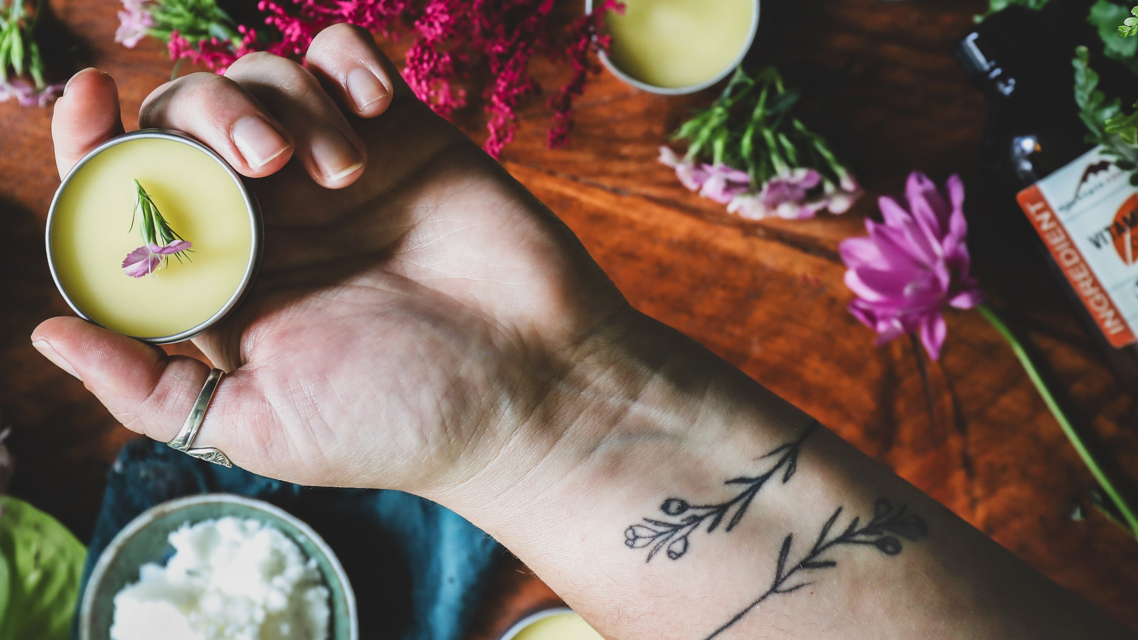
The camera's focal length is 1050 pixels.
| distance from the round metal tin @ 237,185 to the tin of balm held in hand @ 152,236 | 0.021 m |
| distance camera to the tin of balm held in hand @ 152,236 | 0.224 m |
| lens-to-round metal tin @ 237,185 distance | 0.232 m |
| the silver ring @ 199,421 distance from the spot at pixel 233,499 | 0.106 m |
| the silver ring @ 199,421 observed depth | 0.236 m |
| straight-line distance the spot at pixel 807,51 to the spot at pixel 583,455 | 0.160 m |
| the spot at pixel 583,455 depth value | 0.259 m |
